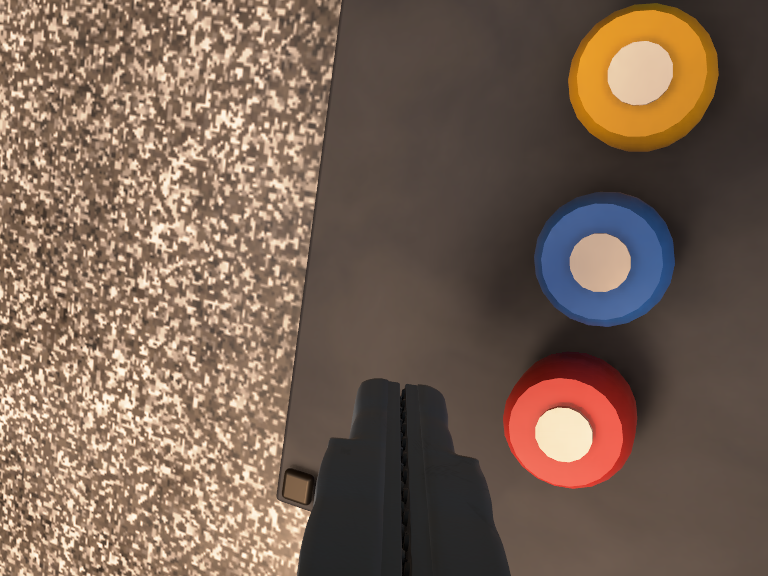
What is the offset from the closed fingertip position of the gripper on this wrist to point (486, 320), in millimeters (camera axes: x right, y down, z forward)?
(30, -27, 33)

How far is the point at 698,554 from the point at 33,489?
0.30 metres

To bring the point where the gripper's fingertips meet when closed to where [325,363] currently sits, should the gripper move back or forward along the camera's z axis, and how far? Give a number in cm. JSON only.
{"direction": "forward", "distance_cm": 5.6}

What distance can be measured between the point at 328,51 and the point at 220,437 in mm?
164

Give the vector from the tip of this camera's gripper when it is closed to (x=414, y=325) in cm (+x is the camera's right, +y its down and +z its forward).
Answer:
(0.7, -2.5, 4.2)

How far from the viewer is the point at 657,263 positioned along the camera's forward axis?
0.19 metres

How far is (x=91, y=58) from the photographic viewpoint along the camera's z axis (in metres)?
0.31

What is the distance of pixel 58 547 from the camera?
1.160ft

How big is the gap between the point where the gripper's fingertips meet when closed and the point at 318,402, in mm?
65

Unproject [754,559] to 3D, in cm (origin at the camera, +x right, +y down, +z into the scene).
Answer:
(11.1, 8.1, 21.8)

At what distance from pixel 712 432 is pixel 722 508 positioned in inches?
0.93

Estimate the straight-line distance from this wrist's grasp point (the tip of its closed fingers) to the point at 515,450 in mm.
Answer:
38

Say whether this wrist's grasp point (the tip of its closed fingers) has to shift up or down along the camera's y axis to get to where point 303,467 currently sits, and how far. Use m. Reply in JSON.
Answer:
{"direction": "down", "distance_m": 0.029}

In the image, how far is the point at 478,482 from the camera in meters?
0.15

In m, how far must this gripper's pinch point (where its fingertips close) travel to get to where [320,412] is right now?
0.07

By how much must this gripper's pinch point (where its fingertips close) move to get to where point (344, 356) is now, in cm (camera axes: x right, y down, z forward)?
(-1.7, -1.3, 5.3)

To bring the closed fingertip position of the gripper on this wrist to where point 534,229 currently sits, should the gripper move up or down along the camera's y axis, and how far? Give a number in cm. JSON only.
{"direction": "up", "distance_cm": 5.6}

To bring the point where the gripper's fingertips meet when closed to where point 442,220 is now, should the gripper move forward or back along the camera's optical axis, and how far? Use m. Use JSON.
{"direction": "forward", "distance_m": 0.034}

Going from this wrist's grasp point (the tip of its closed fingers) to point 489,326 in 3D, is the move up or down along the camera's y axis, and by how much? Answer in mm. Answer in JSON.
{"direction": "up", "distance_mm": 25}

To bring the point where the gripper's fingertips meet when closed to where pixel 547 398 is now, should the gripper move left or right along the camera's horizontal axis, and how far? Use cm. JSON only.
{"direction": "right", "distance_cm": 4.3}
